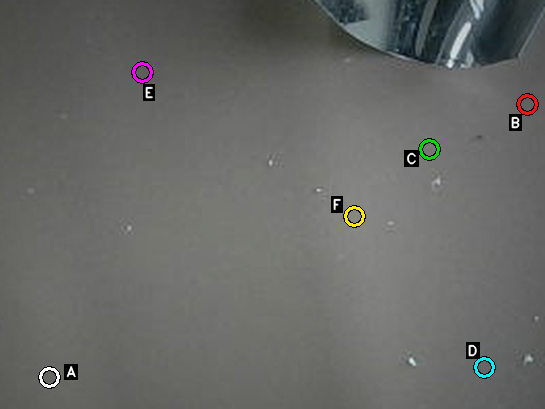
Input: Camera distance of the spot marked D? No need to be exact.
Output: 13 inches
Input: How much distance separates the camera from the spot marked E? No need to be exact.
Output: 13 inches
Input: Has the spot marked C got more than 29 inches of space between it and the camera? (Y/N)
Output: N
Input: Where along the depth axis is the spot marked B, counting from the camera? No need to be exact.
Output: 12 inches
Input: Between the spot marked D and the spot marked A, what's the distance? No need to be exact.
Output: 6 inches
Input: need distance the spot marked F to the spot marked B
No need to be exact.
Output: 3 inches
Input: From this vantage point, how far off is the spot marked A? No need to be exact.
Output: 14 inches
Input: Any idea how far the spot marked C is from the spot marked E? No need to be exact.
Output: 4 inches
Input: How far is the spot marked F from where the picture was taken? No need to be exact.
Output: 13 inches
